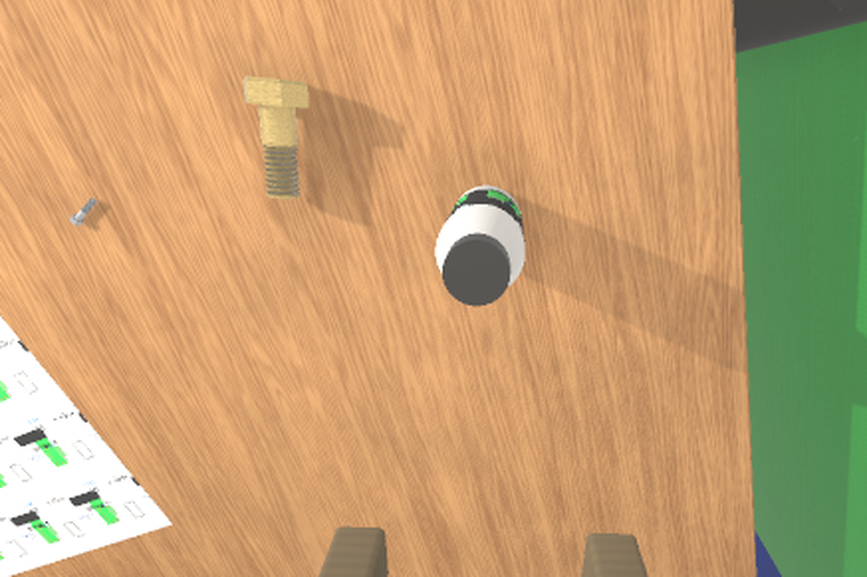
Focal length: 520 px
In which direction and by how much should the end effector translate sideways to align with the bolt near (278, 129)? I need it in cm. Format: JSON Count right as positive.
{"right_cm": -12.0}
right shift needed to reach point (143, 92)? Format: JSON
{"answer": false}
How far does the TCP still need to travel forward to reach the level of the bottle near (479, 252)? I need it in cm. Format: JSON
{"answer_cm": 13.7}
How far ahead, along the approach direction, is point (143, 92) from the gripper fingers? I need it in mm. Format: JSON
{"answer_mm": 256}
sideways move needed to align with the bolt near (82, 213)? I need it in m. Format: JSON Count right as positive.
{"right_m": -0.264}
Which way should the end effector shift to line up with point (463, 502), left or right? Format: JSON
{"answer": "left"}
